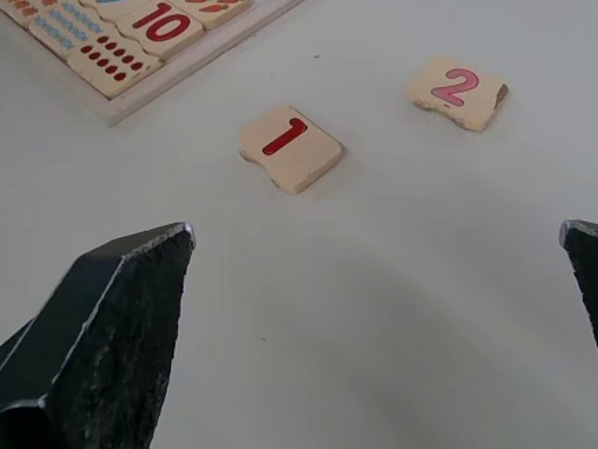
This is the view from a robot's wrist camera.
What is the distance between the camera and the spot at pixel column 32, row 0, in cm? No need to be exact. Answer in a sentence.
The spot at pixel column 32, row 0 sits 27 cm from the camera.

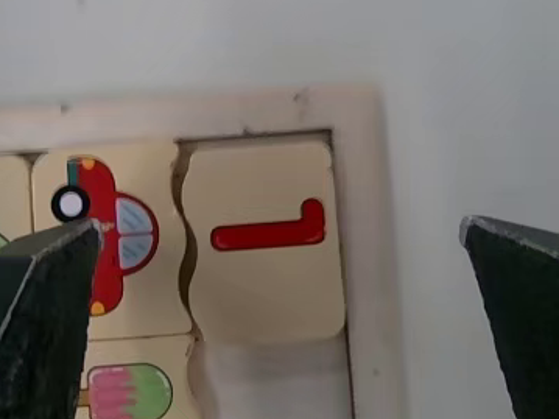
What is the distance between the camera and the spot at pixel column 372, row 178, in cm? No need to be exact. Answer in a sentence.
The spot at pixel column 372, row 178 sits 11 cm from the camera.

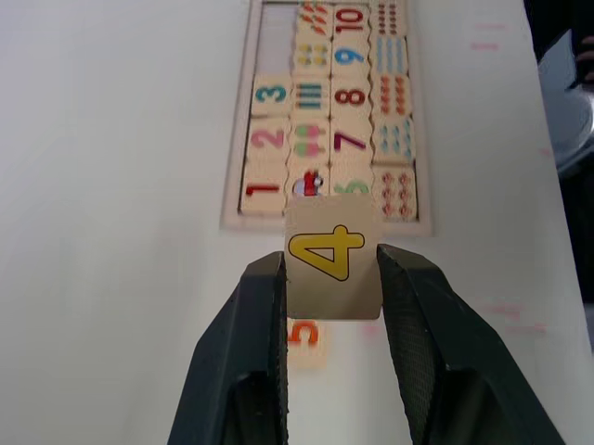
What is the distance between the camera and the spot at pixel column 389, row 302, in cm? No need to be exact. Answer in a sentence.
The spot at pixel column 389, row 302 sits 9 cm from the camera.

